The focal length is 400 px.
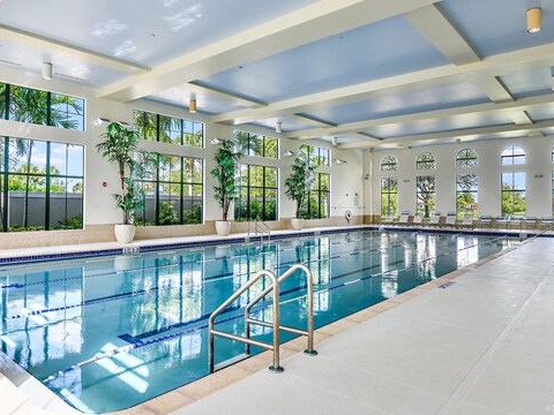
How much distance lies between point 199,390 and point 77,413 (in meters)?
0.63

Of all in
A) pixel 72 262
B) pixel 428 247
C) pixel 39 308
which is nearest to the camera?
pixel 39 308

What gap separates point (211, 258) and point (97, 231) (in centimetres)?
328

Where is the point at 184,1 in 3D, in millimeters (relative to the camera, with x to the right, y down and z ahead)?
(-1319, -2911, 5494)

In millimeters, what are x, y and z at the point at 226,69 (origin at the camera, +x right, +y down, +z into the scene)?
(-1033, -2807, 7982)

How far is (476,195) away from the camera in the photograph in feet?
58.0

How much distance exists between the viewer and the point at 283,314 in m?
4.66

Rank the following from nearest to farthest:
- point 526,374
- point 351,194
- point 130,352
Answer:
point 526,374 → point 130,352 → point 351,194

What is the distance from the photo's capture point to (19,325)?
3.89 m

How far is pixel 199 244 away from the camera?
34.5ft

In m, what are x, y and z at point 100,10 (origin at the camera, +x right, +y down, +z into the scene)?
(-2.63, -2.93, 5.69)

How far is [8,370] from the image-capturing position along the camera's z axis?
8.45 feet

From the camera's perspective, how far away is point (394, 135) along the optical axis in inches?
648

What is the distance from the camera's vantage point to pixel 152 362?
3149mm

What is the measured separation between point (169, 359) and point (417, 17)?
5613mm

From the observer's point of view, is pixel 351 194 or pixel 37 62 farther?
pixel 351 194

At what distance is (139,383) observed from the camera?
2769 millimetres

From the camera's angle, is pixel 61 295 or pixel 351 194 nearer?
pixel 61 295

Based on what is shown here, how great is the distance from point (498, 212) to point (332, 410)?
692 inches

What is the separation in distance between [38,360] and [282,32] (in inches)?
207

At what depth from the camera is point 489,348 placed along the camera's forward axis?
2.91m

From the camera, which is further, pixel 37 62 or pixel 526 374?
pixel 37 62

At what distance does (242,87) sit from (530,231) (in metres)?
12.9
